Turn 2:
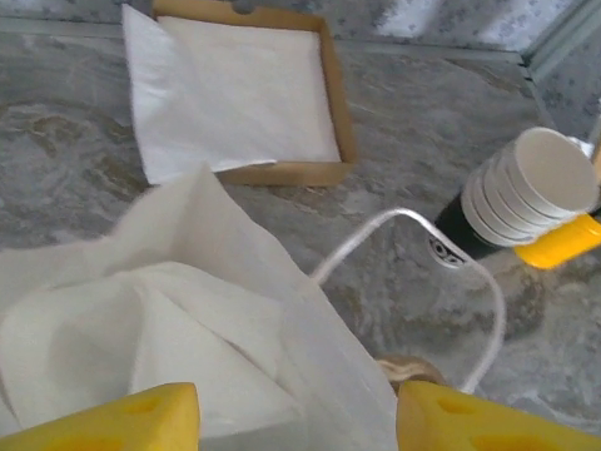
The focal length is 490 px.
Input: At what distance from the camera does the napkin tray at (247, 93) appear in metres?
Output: approx. 0.566 m
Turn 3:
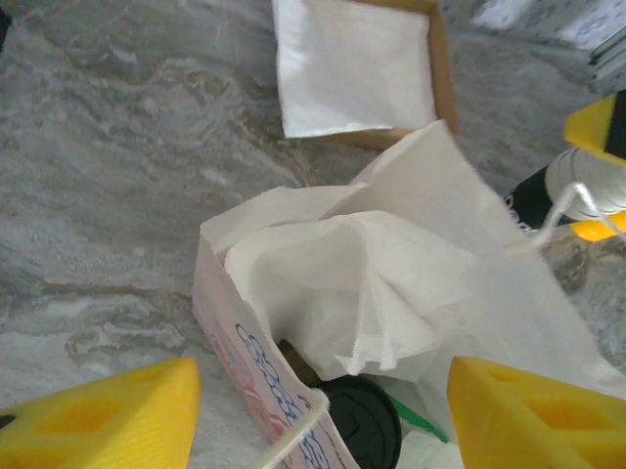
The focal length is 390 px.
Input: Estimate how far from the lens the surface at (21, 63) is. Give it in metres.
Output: approx. 0.407 m
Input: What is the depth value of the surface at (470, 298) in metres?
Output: approx. 0.198 m
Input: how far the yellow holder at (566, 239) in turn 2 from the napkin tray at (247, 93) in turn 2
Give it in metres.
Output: approx. 0.402 m
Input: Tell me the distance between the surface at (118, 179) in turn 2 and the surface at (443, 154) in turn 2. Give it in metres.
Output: approx. 0.412 m
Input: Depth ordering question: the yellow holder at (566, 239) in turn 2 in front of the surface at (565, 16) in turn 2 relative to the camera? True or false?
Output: true
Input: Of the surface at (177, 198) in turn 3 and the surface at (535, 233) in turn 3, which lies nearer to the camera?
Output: the surface at (177, 198) in turn 3
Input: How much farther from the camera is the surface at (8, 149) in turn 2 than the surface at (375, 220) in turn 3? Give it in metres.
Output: 0.292 m
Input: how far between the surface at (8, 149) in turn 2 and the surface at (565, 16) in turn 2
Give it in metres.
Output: approx. 0.801 m
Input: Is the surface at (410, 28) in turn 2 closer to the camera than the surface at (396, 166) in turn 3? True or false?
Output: false
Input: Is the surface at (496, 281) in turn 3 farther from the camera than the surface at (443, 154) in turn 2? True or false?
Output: false
